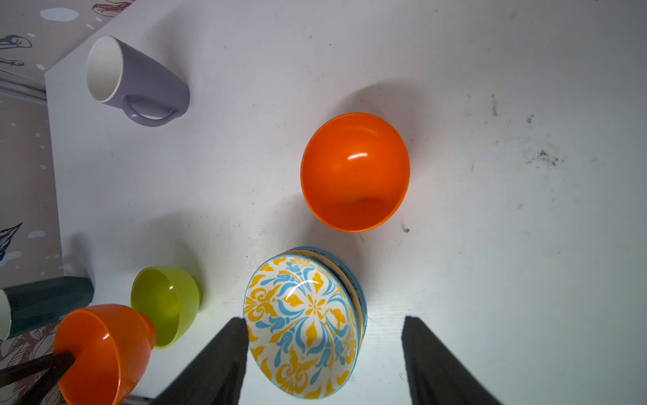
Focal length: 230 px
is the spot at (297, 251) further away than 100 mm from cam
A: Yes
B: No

A: Yes

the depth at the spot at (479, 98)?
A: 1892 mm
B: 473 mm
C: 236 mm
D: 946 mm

C: 236 mm

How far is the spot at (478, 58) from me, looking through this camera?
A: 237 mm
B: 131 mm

A: 237 mm

